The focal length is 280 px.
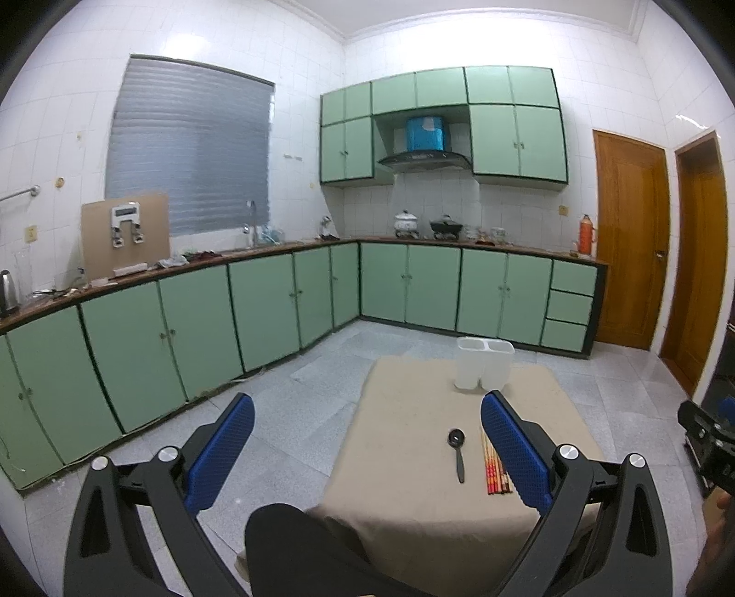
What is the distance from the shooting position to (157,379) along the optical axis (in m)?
1.11

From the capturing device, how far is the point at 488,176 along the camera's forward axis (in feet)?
6.25

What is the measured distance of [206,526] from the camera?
658 mm

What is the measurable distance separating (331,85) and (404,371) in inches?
130.54

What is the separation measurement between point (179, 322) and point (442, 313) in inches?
76.46

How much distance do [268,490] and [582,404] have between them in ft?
5.64

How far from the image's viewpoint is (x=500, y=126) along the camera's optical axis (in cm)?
168.3

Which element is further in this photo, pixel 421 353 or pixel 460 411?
pixel 421 353

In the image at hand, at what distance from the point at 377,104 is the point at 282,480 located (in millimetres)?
2908

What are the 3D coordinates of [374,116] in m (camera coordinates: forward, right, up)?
(2.193, 0.071, 1.855)

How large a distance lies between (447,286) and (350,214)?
5.020ft

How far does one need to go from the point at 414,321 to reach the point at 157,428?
212.7cm

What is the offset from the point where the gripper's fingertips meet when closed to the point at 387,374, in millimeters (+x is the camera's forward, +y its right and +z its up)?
(673, 59, -142)

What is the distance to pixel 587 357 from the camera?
1.74 meters

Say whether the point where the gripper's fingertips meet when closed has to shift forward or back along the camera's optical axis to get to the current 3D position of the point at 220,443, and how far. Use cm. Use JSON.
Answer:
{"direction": "back", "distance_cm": 4.2}

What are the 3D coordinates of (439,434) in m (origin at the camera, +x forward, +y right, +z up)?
(0.548, 0.154, -0.259)

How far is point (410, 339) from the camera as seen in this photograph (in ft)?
7.54

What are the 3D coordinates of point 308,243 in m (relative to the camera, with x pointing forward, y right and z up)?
(2.010, -0.436, 0.512)

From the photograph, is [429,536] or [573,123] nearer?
[429,536]

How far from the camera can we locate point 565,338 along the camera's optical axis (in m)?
1.81

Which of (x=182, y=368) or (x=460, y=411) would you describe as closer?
(x=460, y=411)

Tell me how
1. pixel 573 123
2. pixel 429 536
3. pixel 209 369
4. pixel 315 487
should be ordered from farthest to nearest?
1. pixel 573 123
2. pixel 209 369
3. pixel 315 487
4. pixel 429 536

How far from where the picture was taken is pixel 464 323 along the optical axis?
7.363 ft

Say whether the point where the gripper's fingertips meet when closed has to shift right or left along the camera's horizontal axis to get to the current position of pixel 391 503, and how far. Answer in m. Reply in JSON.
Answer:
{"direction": "right", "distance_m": 0.040}

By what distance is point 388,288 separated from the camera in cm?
252.2

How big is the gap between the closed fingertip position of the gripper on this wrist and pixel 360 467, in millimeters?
420

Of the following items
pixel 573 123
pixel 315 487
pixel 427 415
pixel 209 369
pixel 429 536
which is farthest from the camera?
pixel 573 123
